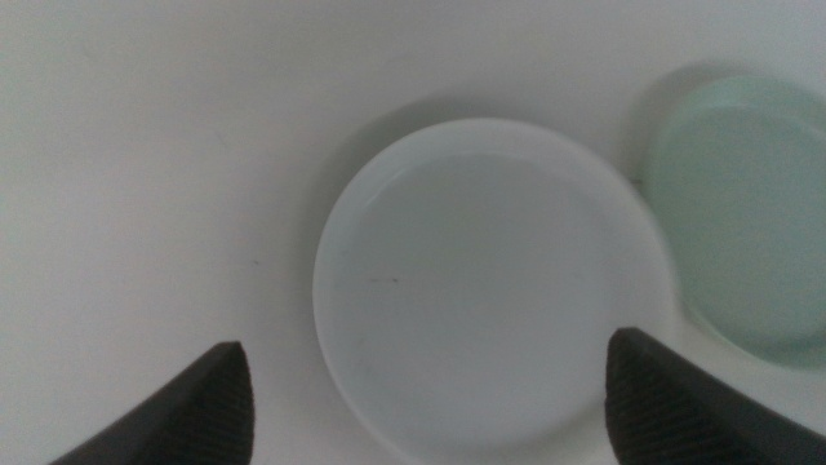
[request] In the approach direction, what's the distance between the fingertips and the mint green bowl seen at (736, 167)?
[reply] 264 mm
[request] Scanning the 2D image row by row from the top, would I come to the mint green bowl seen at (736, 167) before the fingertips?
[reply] Yes
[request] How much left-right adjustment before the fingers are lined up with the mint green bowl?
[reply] Right 204 mm
